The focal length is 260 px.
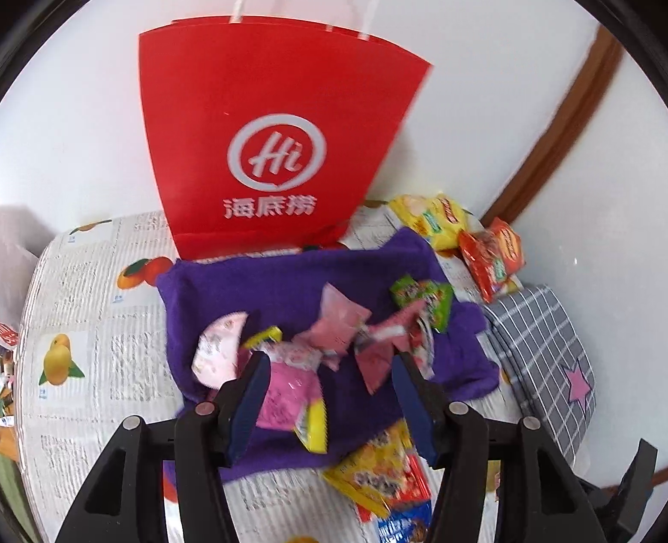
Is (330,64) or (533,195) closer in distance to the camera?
(330,64)

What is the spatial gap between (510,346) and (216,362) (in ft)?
1.209

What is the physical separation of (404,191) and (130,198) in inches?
18.65

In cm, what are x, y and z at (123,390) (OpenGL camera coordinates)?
(-21.4, -11.6, -18.2)

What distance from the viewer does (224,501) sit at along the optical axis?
4.1 centimetres

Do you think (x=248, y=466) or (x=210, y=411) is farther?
(x=248, y=466)

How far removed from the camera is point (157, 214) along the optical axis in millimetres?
327

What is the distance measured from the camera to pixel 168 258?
0.294m

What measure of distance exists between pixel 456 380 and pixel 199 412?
298mm

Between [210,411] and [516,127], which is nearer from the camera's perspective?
[210,411]

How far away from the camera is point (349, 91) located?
0.569 ft

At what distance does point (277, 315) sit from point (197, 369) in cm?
10.8

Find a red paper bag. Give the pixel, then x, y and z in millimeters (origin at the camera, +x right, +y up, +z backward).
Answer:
(267, 155), at (-57, 101, -207)

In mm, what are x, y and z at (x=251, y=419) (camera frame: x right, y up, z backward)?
(-29, -52, -79)

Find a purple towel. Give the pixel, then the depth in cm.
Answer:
(293, 288), 30.0 cm

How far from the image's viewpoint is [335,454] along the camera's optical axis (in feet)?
0.592

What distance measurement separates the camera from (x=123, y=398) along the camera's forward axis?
17.7cm

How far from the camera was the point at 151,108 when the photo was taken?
0.426ft

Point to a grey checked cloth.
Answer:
(546, 335)

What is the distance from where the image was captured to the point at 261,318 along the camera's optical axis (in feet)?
0.895
